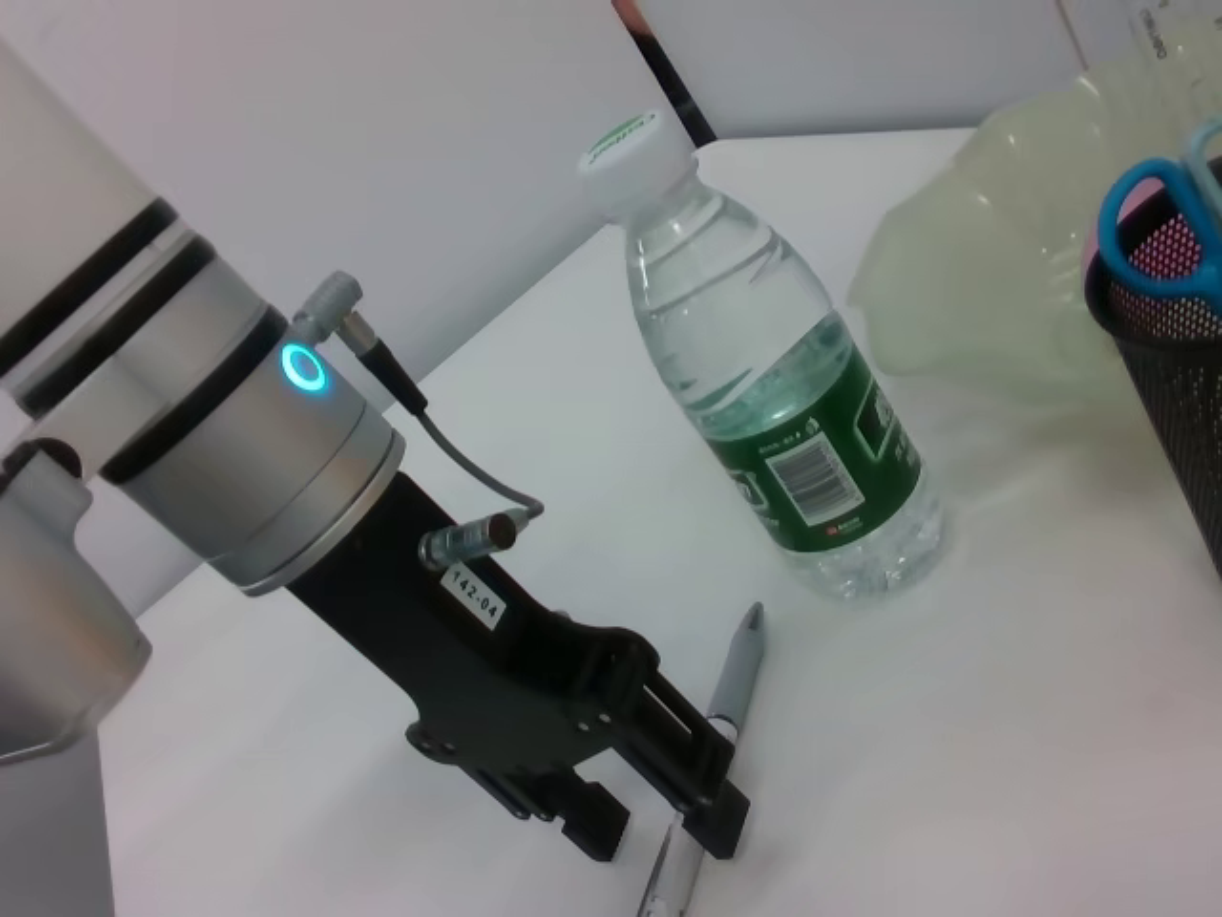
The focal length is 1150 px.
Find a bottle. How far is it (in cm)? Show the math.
Position in the image: (753, 352)
Endpoints: (610, 135), (907, 581)
Size in pixels = √((907 - 610)² + (581 - 135)²) = 536 px
True size ≈ 17.9 cm
Distance = focal length × true size / size in pixels = 1150 × 17.9 / 536 = 38.4 cm
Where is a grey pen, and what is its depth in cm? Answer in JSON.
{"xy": [673, 883], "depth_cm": 34.7}
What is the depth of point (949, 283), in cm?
47.5
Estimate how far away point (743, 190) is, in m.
0.789
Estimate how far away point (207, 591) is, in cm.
77.3
